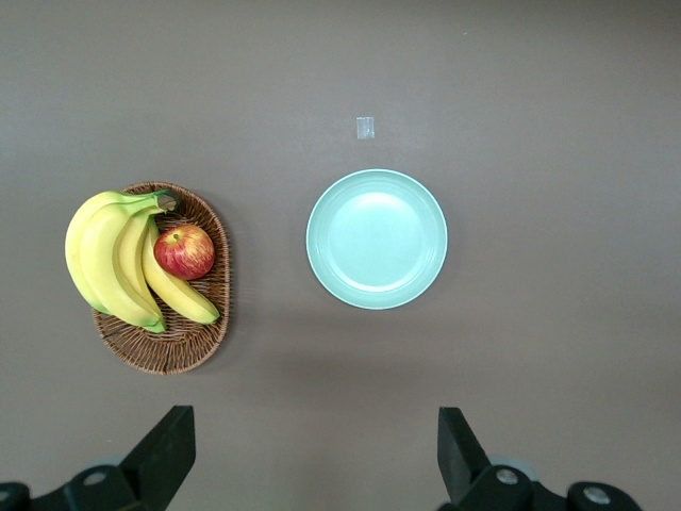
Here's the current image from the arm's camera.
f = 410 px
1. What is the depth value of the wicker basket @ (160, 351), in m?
It's 0.625 m away.
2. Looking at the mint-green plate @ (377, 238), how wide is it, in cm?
My estimate is 20.0 cm.
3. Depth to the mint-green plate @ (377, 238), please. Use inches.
Close to 23.6 in.
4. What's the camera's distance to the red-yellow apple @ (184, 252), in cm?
The camera is 54.9 cm from the red-yellow apple @ (184, 252).
